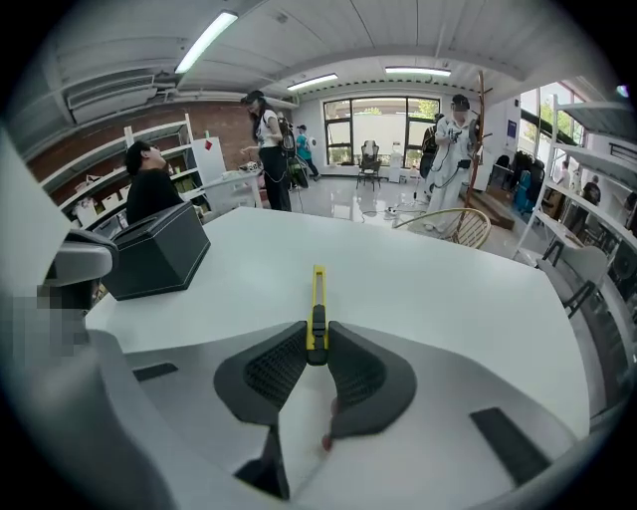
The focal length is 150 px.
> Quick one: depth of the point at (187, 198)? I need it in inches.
about 79.7 in
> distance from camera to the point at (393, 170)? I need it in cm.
about 369.8 cm
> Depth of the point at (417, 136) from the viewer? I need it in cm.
about 323.0 cm
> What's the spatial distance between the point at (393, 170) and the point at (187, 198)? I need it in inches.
about 191.0 in
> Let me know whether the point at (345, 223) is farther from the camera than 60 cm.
no
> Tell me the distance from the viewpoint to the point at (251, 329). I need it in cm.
about 13.1 cm
